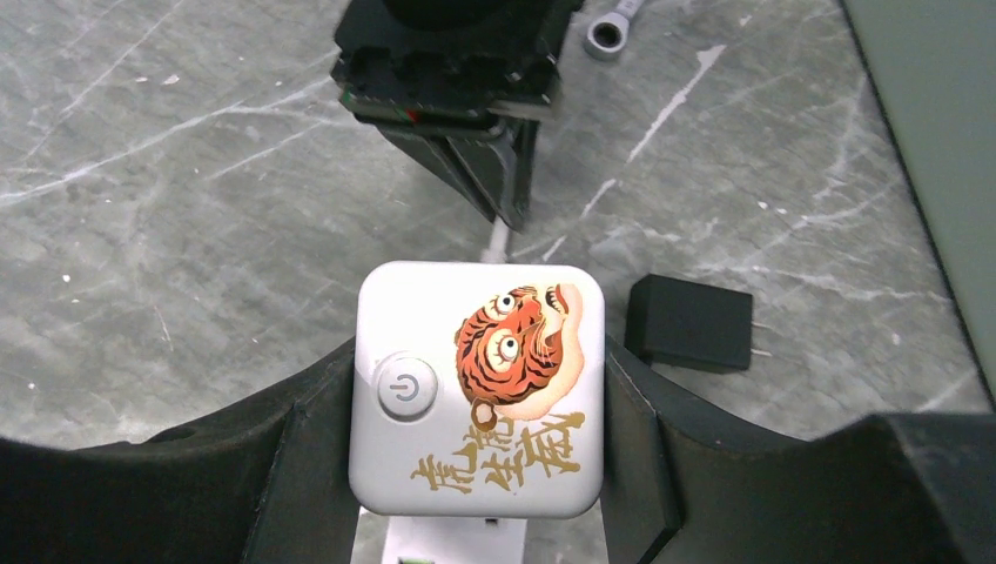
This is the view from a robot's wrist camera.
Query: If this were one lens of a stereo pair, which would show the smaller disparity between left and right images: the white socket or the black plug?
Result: The black plug
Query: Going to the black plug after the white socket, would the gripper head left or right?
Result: Right
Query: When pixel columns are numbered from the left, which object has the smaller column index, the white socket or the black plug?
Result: The white socket
